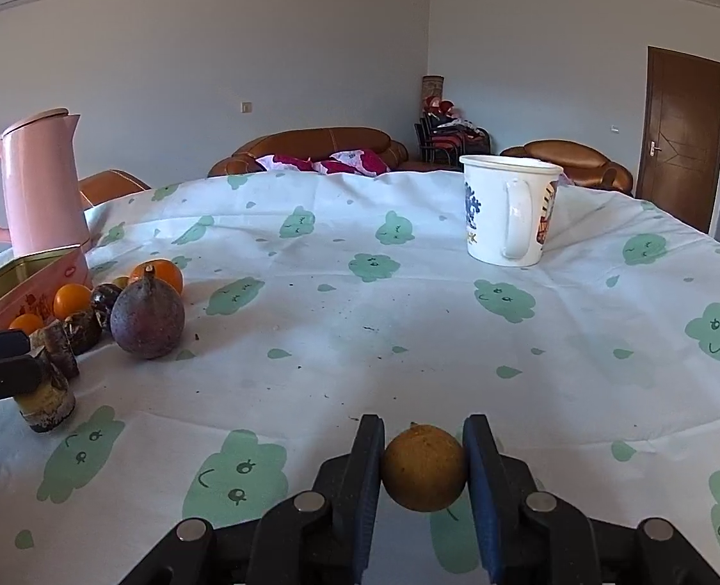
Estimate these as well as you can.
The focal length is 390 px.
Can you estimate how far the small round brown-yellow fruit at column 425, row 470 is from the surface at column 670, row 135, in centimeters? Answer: ~431.6cm
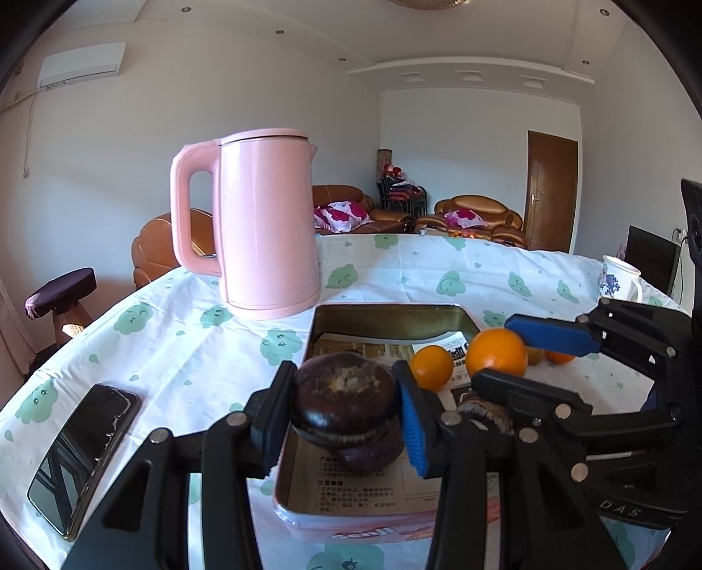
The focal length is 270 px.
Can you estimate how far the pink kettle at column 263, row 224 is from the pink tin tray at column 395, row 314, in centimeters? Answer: ~17.8cm
